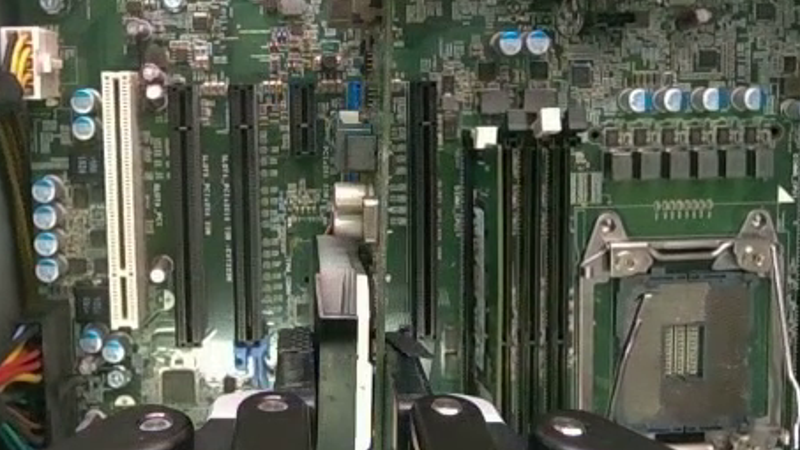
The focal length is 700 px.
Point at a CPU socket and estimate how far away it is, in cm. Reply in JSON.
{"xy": [682, 348], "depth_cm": 25.1}
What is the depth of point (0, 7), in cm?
23.4
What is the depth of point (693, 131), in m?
0.246
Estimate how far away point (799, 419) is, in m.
0.248
